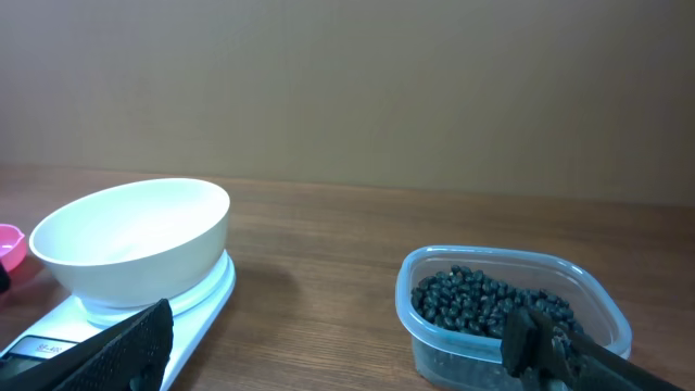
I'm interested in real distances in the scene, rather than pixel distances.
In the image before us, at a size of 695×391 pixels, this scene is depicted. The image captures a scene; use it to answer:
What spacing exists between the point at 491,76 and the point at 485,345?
433mm

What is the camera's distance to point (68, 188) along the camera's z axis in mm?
648

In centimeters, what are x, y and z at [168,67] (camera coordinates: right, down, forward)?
(-31.0, -22.5, 61.9)

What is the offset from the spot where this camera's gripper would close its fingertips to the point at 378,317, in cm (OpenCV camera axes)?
(3.4, 8.7, 25.3)

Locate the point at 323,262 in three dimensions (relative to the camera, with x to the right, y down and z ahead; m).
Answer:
(-0.026, 0.083, 0.431)

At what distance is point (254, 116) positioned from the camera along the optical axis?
2.059 feet

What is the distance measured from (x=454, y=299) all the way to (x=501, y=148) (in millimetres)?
367

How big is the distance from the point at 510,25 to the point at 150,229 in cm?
54.9

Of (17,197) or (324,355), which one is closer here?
(324,355)

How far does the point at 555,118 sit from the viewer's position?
53.9cm

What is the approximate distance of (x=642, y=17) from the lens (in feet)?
1.54

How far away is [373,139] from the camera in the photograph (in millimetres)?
606

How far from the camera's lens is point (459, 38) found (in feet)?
1.70

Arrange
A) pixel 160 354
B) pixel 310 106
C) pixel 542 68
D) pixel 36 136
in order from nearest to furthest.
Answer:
pixel 160 354
pixel 542 68
pixel 310 106
pixel 36 136

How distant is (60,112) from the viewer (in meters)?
0.70

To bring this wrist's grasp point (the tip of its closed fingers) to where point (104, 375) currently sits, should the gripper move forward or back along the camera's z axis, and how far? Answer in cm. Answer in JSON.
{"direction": "back", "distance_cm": 2.6}

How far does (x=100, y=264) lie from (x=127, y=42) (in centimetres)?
51.9

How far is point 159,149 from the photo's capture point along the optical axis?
2.264 feet

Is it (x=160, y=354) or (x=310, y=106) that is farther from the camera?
(x=310, y=106)

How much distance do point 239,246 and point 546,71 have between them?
1.662ft

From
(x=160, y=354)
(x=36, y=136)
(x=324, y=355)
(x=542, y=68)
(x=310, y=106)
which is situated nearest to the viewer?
(x=160, y=354)

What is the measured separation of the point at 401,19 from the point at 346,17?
8.2cm

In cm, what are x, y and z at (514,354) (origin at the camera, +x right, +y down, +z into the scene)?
(4.6, 4.3, 9.4)

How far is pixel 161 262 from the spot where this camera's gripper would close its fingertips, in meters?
0.23

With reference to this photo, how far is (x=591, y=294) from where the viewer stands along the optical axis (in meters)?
0.28

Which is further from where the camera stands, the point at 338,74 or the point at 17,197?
the point at 17,197

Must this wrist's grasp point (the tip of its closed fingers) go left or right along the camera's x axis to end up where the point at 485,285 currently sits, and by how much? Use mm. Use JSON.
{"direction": "right", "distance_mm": 121}
